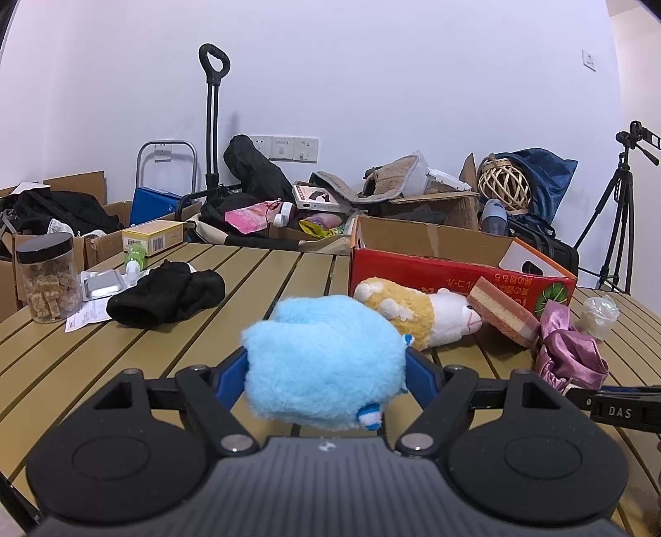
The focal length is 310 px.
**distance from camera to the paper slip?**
28.2 cm

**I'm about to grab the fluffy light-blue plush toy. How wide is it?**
7.0 cm

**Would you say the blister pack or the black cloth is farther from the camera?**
The blister pack

